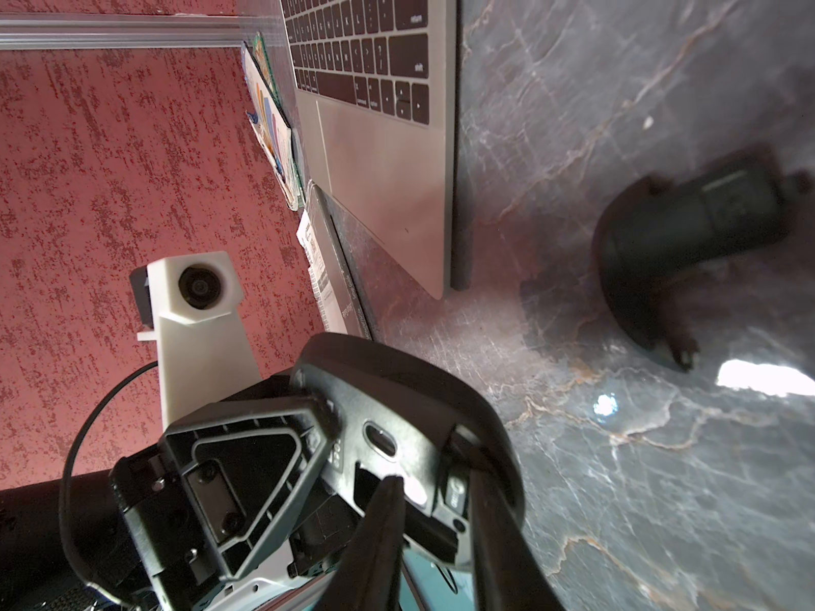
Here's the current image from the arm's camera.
the laptop at x=371, y=49 separation from fingertips: 21.7 centimetres.
the curved black battery cover at x=721, y=215 in-plane fingertip correction: Right by 7.0 centimetres; up by 6.7 centimetres.
the curved black battery cover at x=721, y=215 camera depth: 8.4 centimetres.
